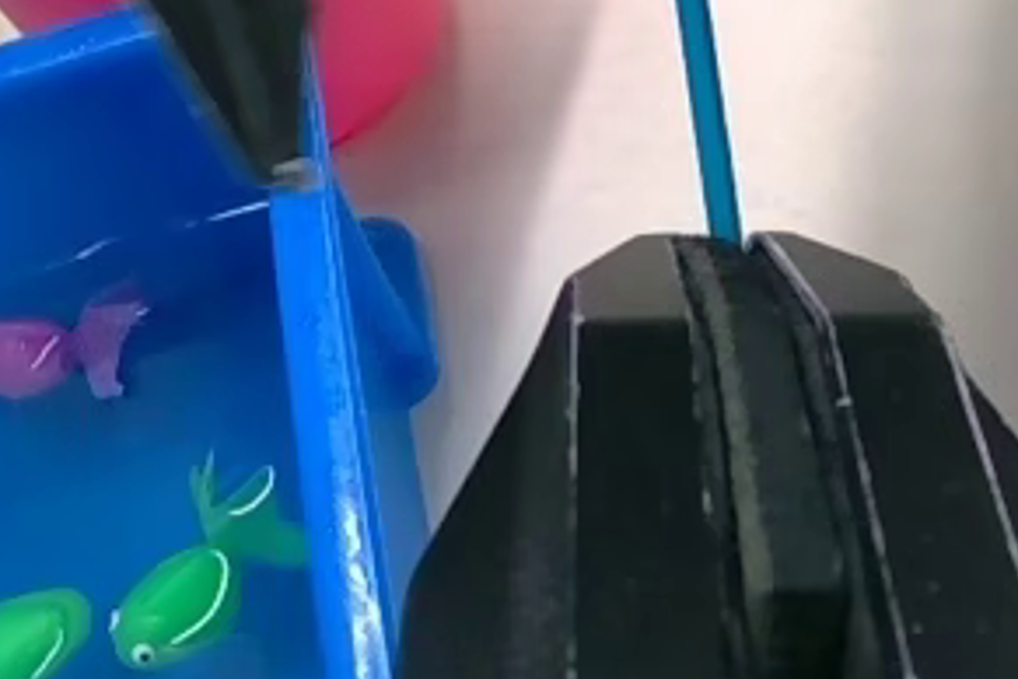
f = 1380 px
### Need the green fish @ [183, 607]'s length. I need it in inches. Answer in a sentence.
I'd put the green fish @ [183, 607] at 0.9 inches.

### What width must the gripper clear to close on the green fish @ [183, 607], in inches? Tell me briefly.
Around 0.6 inches, I'd say.

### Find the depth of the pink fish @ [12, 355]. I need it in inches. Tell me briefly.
Close to 10.6 inches.

